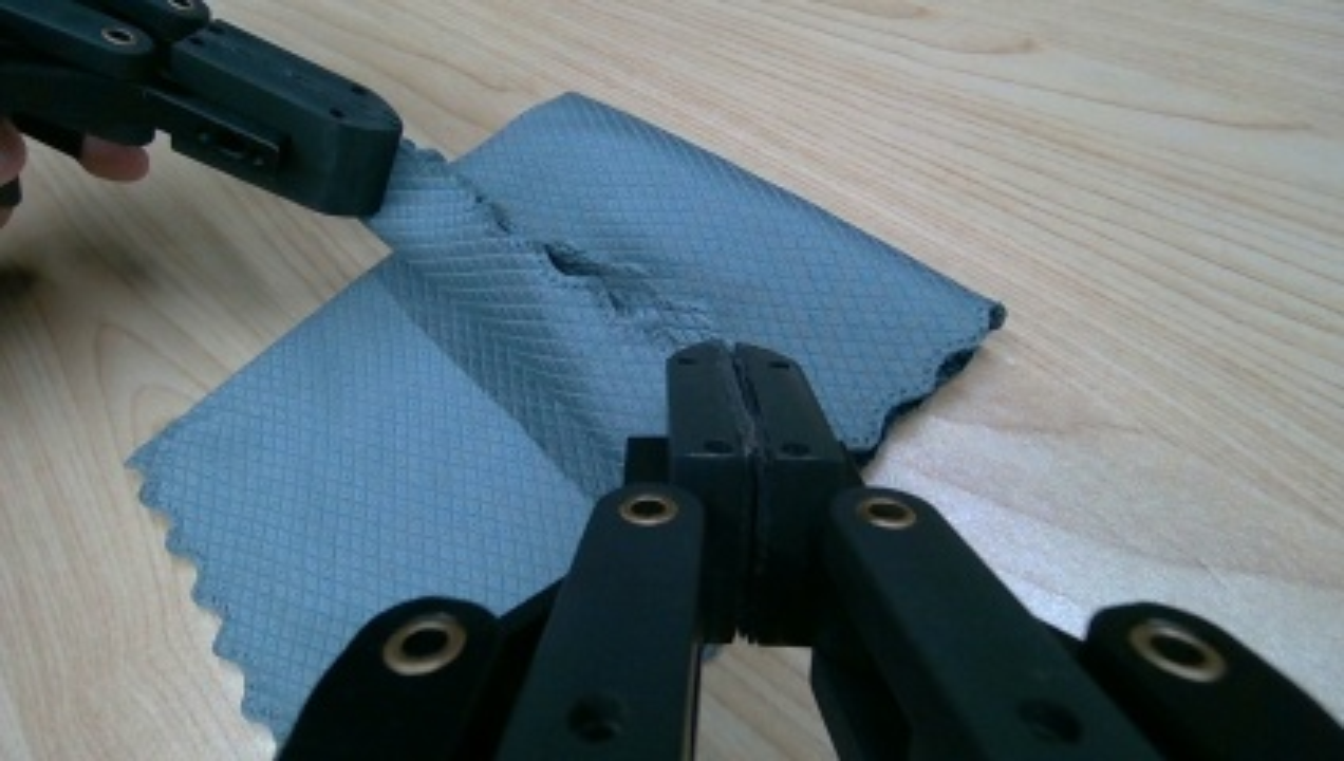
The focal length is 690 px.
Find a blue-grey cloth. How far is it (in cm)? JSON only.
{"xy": [385, 474], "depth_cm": 13.9}
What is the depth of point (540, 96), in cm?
20.9
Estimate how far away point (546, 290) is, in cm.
12.4
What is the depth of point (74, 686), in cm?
13.0
